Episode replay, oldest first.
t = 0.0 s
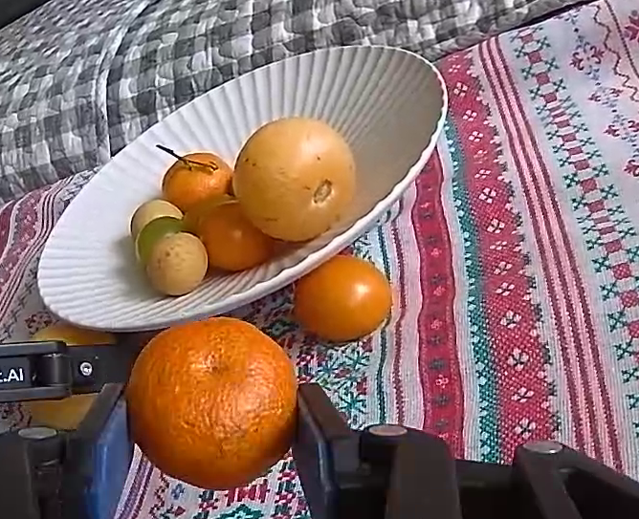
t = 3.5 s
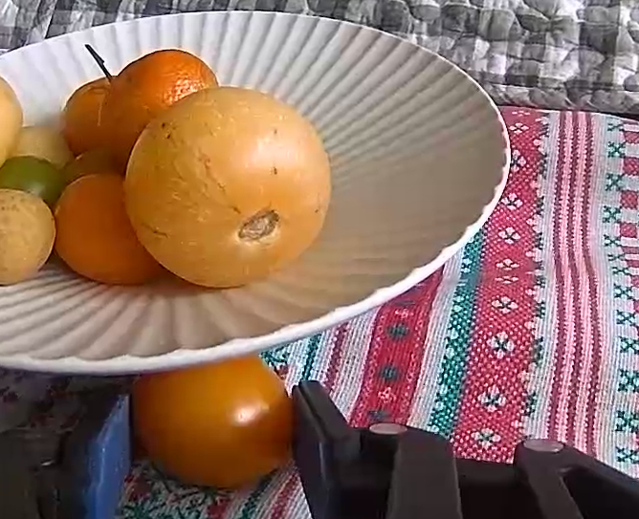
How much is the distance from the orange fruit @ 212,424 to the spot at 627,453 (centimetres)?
about 9.8 cm

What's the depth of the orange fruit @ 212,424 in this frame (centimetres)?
about 12.2 cm

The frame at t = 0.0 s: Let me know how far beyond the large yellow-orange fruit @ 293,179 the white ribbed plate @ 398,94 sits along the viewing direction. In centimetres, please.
about 6.0 cm

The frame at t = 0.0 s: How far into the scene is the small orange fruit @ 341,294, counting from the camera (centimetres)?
about 26.0 cm

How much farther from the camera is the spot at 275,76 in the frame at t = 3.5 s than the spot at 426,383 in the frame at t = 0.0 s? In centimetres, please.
3.6 cm

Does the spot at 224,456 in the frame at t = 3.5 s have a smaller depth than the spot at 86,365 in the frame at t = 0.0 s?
yes

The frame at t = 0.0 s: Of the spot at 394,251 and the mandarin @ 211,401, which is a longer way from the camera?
the spot at 394,251

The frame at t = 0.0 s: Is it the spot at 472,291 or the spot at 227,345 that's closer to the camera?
the spot at 227,345

